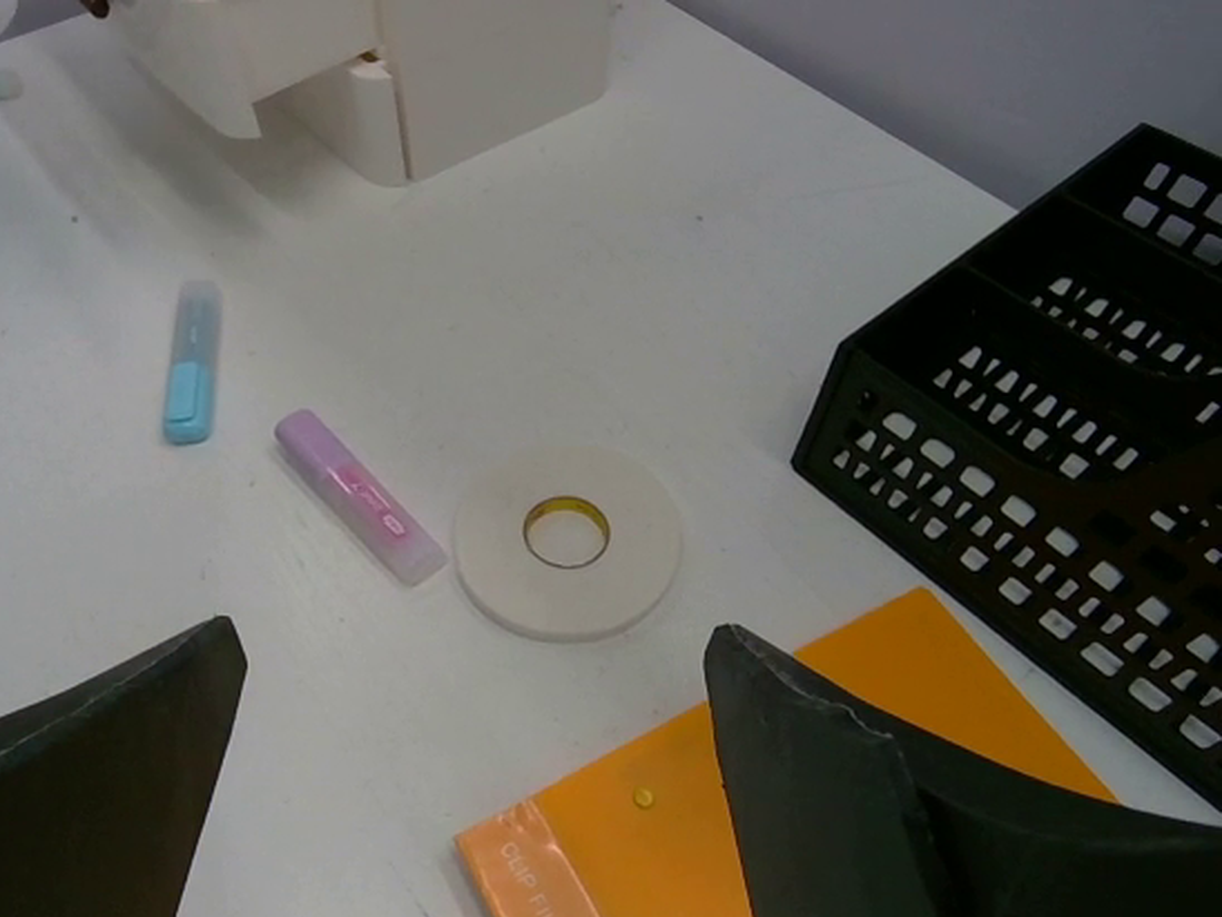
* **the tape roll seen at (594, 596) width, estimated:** 4.2 inches
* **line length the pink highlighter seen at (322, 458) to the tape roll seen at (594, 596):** 6.0 inches
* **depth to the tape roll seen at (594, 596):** 16.0 inches
